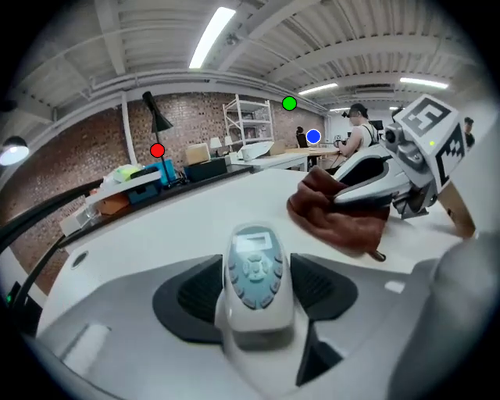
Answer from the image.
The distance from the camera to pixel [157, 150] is 1.94 m.
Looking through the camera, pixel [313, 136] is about 4.93 m away.
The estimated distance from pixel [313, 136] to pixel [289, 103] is 2.20 m.
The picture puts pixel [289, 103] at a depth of 3.50 m.
